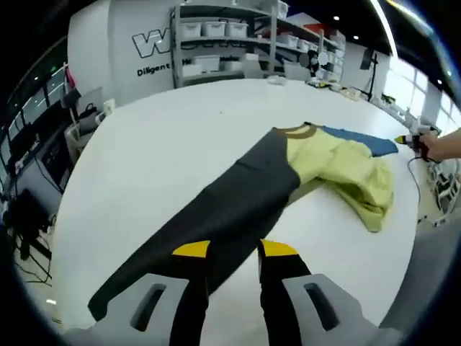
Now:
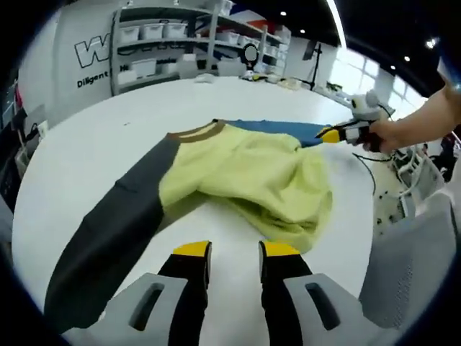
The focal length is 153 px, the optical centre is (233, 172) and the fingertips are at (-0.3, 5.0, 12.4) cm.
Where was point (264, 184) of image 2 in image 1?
[364, 177]
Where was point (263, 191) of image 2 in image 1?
[364, 181]
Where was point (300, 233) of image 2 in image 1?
[379, 214]
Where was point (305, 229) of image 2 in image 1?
[381, 212]
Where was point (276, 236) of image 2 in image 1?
[365, 215]
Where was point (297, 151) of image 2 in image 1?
[371, 159]
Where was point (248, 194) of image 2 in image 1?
[357, 182]
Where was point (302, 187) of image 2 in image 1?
[377, 185]
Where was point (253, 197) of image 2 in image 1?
[359, 185]
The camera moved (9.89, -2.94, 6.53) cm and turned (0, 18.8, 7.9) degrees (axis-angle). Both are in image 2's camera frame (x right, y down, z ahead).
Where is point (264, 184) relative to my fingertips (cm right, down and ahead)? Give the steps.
In image 1: (364, 177)
Lens distortion: too large to triangulate
Depth by eye ≈ 17.0 cm
Right of the camera = (x − centre x) × depth ÷ focal length = (264 − 233) × 17.0 ÷ 153 = 3.4 cm
Down from the camera = (y − centre y) × depth ÷ focal length = (184 − 172) × 17.0 ÷ 153 = 1.3 cm
From the fingertips = (right, down, depth) − fingertips = (3.4, 1.3, 17.0) − (-0.3, 5.0, 12.4) = (3.7, -3.7, 4.6) cm
If I closed now, would that point be between the fingertips? no
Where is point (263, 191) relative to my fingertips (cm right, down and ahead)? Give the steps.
In image 1: (364, 181)
Lens distortion: too large to triangulate
Depth by eye ≈ 16.1 cm
Right of the camera = (x − centre x) × depth ÷ focal length = (263 − 233) × 16.1 ÷ 153 = 3.2 cm
Down from the camera = (y − centre y) × depth ÷ focal length = (191 − 172) × 16.1 ÷ 153 = 2.0 cm
From the fingertips = (right, down, depth) − fingertips = (3.2, 2.0, 16.1) − (-0.3, 5.0, 12.4) = (3.5, -3.0, 3.7) cm
If I closed now, would that point be between the fingertips? no
